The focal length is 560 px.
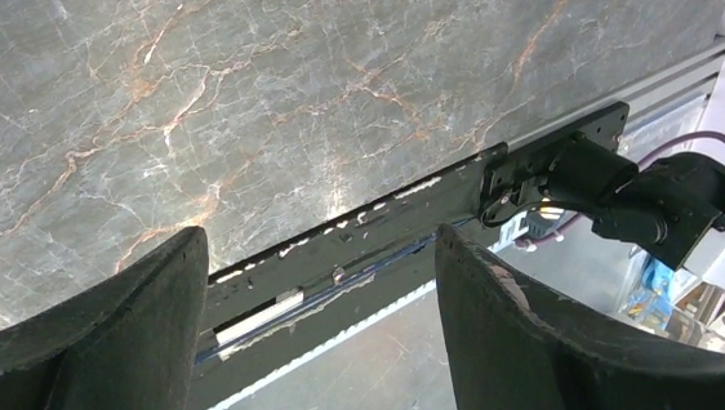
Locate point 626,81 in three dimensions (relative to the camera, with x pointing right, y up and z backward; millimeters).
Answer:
(260, 122, -559)

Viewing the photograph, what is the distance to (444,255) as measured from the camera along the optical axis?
139 millimetres

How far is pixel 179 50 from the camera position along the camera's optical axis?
26.2 centimetres

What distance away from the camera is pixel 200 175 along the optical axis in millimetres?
308

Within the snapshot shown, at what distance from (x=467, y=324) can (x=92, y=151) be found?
21.6 centimetres

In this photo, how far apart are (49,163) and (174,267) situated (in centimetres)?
17.9

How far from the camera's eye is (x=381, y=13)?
0.327 meters

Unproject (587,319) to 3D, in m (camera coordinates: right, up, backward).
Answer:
(0.034, -0.017, -0.088)

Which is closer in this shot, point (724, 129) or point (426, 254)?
point (426, 254)

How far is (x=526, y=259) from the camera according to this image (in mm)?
614

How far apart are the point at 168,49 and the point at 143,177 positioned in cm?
7.0

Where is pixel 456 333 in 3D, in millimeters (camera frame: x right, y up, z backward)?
(21, -28, -128)

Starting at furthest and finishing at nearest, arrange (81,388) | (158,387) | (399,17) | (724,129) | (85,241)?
(724,129), (399,17), (85,241), (158,387), (81,388)

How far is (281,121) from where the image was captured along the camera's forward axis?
1.061ft

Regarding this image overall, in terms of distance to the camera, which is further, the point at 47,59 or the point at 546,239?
the point at 546,239

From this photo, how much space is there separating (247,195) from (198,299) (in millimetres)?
206

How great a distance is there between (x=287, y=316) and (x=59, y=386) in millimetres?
357

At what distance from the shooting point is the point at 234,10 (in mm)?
269

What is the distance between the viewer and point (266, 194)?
1.134 feet

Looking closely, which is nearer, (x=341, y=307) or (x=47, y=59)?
(x=47, y=59)

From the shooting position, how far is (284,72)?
0.307 meters

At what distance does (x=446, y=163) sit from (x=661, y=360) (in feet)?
1.260

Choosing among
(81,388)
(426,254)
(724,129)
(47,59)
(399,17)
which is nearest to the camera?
(81,388)
